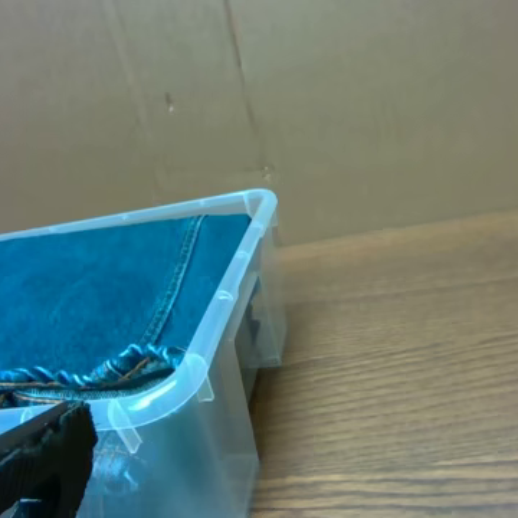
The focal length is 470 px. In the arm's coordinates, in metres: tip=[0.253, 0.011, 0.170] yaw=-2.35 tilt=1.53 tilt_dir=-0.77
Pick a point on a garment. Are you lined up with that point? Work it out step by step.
Garment: pixel (30, 321)
Where the gripper would land if lowered straight down: below the picture
Error right in the picture ≈ -0.201 m
Error up in the picture ≈ 0.185 m
Picture right, in the arm's axes = (cos(yaw), sin(yaw)) = (cos(-2.35), sin(-2.35)) = (-0.703, -0.711)
Picture up, in the arm's axes = (-sin(yaw), cos(yaw)) = (0.711, -0.703)
Move = error right × picture right + error up × picture up = -0.201 × (-0.703, -0.711) + 0.185 × (0.711, -0.703) = (0.273, 0.013) m
Goal = tip + move = (0.253, 0.011) + (0.273, 0.013) = (0.526, 0.024) m
Length of the move = √(0.273² + 0.013²) = 0.273 m
Lined up (within 0.02 m)? 0.273 ≥ 0.02, so no
